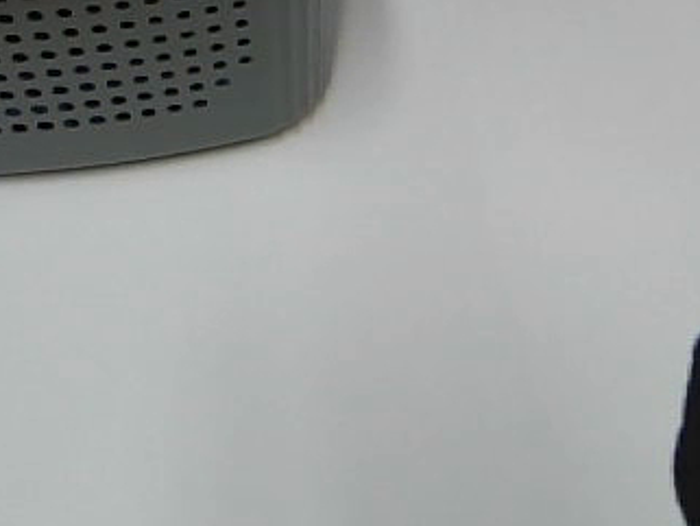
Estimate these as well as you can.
**Question:** Is the spot at pixel column 378, row 324 more distant from the camera than 300 millimetres? (Y/N)
**Answer:** Y

**Question:** What is the distance between the spot at pixel column 46, row 524 and the spot at pixel column 411, row 9, measured point to point? (in millimetres)
**Answer:** about 265 millimetres

**Question:** Which is farther out, the spot at pixel column 323, row 402 or the spot at pixel column 522, row 77?
**Answer:** the spot at pixel column 522, row 77

**Question:** Seen from the camera, which is farther off, the spot at pixel column 46, row 524 or the spot at pixel column 7, row 156?
**Answer:** the spot at pixel column 7, row 156

